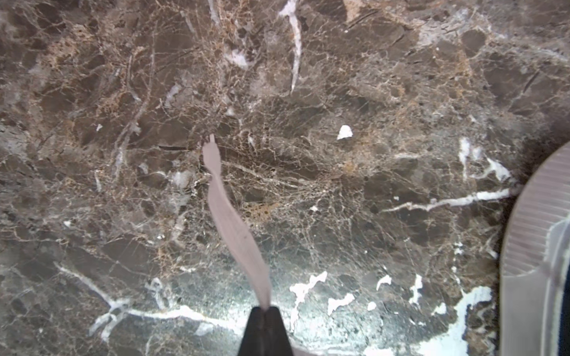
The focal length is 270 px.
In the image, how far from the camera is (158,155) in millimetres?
164

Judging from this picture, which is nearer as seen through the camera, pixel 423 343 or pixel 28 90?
pixel 28 90

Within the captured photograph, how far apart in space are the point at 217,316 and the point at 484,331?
0.195 meters

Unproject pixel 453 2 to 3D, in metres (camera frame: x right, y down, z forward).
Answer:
(0.110, -0.108, 0.182)

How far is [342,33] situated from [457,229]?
0.149 meters

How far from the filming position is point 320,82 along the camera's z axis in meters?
0.174

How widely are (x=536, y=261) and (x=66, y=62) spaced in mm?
314

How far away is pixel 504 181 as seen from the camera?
201mm

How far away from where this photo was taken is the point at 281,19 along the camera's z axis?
166 mm

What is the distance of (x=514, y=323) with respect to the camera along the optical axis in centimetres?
19.4

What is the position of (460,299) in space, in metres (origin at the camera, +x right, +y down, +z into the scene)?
(0.125, 0.081, 0.206)

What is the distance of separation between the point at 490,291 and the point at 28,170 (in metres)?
0.325

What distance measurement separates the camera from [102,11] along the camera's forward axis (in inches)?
5.90

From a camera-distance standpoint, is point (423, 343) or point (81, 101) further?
point (423, 343)

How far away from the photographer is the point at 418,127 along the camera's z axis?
18.7cm

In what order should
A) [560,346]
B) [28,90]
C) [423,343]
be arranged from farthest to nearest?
[423,343]
[560,346]
[28,90]

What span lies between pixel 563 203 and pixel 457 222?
0.176 ft

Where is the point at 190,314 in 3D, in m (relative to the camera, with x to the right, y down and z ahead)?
(-0.065, 0.086, 0.178)

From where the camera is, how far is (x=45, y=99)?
150 millimetres

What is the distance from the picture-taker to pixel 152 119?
0.161 meters

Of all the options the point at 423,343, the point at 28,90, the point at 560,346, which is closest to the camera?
the point at 28,90

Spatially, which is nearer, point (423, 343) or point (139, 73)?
point (139, 73)

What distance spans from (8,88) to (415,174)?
10.52 inches
